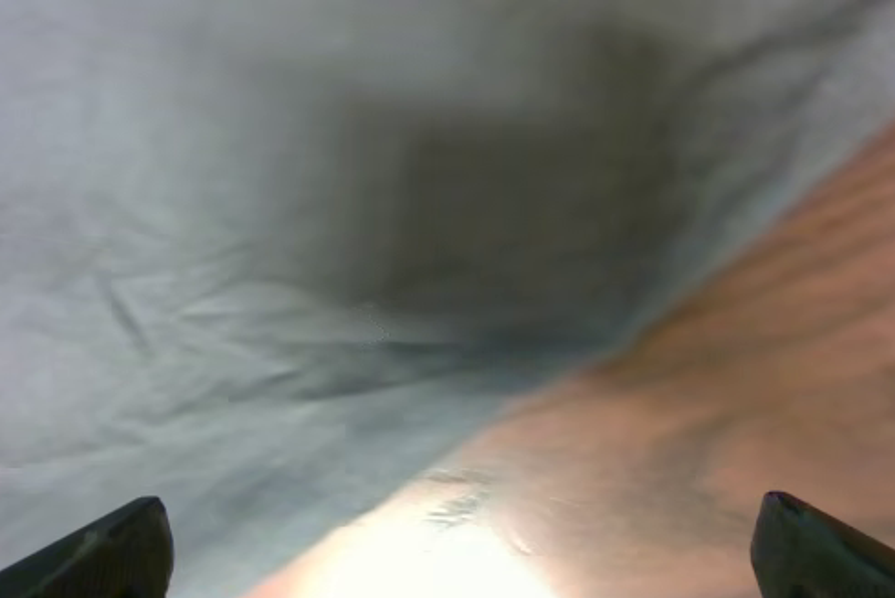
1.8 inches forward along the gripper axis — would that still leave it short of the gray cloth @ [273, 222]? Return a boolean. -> True
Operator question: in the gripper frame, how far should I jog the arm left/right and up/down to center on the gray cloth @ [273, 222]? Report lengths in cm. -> Left: 5.9 centimetres / up: 2.3 centimetres
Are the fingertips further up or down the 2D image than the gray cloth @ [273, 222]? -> Down
